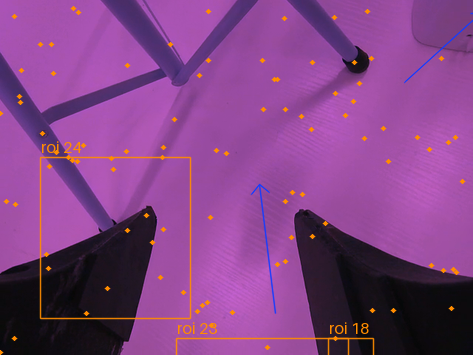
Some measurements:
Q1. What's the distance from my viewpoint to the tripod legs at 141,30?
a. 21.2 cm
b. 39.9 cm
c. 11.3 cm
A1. a

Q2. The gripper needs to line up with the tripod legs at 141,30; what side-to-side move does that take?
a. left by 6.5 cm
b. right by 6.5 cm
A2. a

